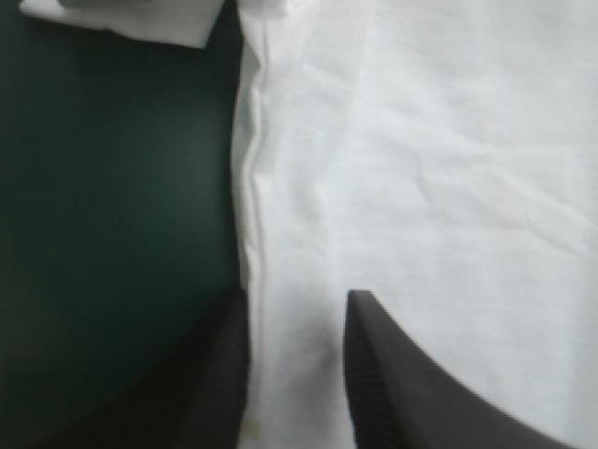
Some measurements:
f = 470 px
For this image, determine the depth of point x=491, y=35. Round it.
Roughly 0.15m.
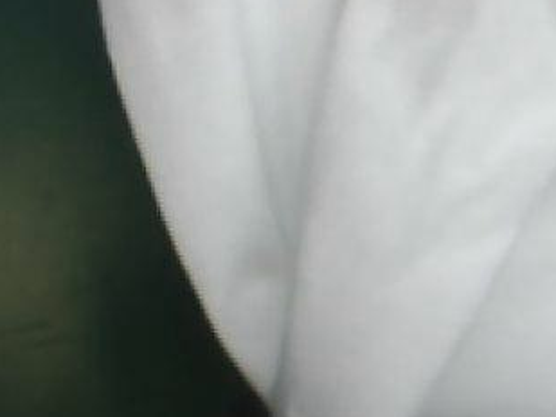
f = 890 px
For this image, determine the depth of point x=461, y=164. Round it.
Roughly 0.12m.
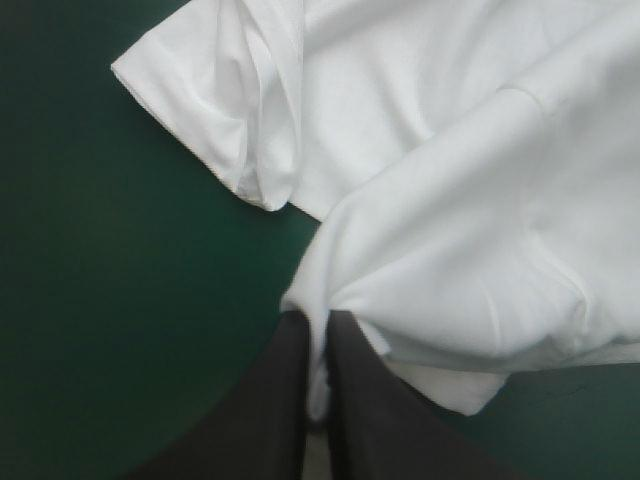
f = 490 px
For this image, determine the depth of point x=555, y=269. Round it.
Roughly 0.21m.
